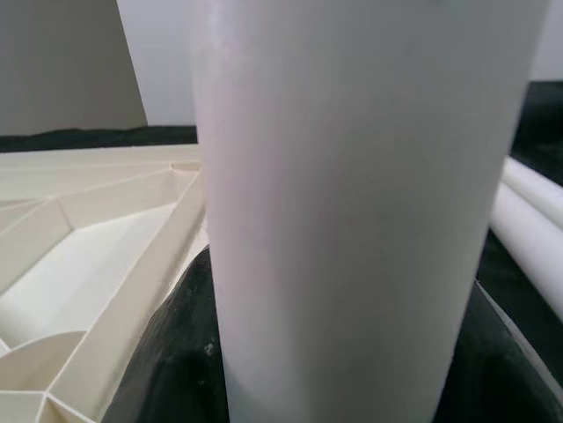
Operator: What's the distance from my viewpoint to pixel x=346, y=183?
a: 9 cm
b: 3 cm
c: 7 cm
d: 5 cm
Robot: d
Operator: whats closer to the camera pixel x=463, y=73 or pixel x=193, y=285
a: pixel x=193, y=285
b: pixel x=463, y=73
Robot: b
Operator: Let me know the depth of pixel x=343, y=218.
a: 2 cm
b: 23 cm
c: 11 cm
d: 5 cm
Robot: d
